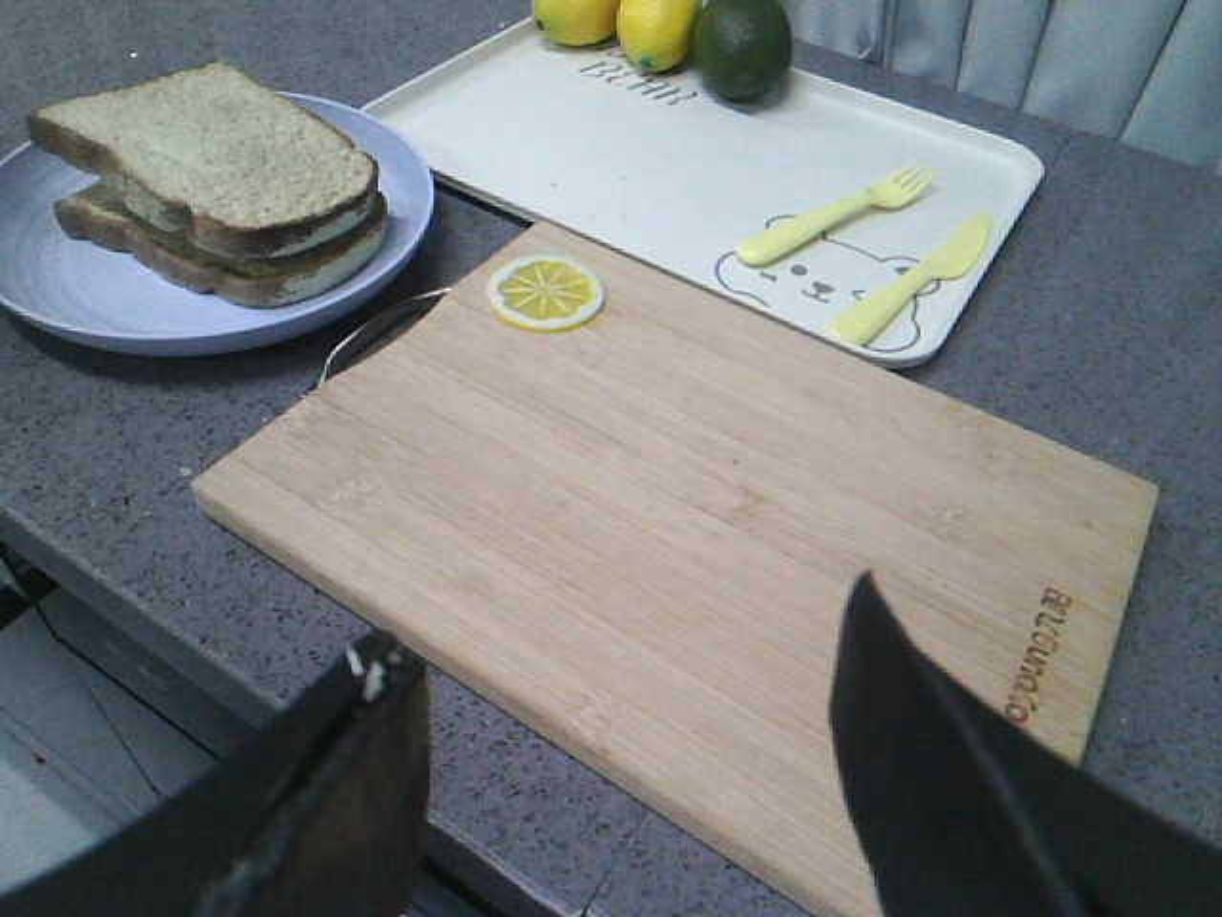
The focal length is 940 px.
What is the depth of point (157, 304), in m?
0.462
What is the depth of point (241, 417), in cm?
42.2
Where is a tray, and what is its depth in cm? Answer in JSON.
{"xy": [659, 170], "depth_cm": 58.9}
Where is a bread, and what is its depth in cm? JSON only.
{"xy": [218, 161], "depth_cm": 45.6}
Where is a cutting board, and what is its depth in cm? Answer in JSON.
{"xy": [617, 520], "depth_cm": 37.4}
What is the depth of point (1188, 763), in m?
0.337
